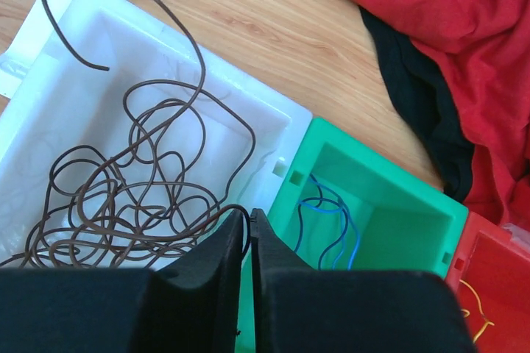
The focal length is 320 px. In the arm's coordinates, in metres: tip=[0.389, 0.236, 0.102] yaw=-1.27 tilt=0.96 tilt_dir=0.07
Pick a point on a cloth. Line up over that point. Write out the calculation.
Cloth: at (419, 92)
Spot straight below the gripper: (218, 208)
Gap right in the picture ≈ 0.173 m
Gap up in the picture ≈ 0.098 m
Picture right, in the arm's axes = (cos(yaw), sin(yaw)) = (cos(-1.27), sin(-1.27)) = (0.296, -0.955)
Picture up, in the arm's axes = (-sin(yaw), cos(yaw)) = (0.955, 0.296)
Move = gap right · picture right + gap up · picture up = 0.173 · (0.296, -0.955) + 0.098 · (0.955, 0.296) = (0.145, -0.136) m
Goal = tip + move = (0.389, 0.236) + (0.145, -0.136) = (0.534, 0.100) m
Length of the move = √(0.145² + (-0.136)²) = 0.199 m
Already lined up (within 0.02 m)? 0.199 ≥ 0.02, so no
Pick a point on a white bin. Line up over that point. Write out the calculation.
White bin: at (63, 113)
Spot straight below the gripper: (218, 208)
Gap right in the picture ≈ -0.085 m
Gap up in the picture ≈ 0.048 m
Picture right, in the arm's axes = (cos(yaw), sin(yaw)) = (cos(-1.27), sin(-1.27)) = (0.296, -0.955)
Picture up, in the arm's axes = (-sin(yaw), cos(yaw)) = (0.955, 0.296)
Move = gap right · picture right + gap up · picture up = -0.085 · (0.296, -0.955) + 0.048 · (0.955, 0.296) = (0.021, 0.095) m
Goal = tip + move = (0.389, 0.236) + (0.021, 0.095) = (0.410, 0.331) m
Length of the move = √(0.021² + 0.095²) = 0.097 m
Already lined up (within 0.02 m)? 0.097 ≥ 0.02, so no
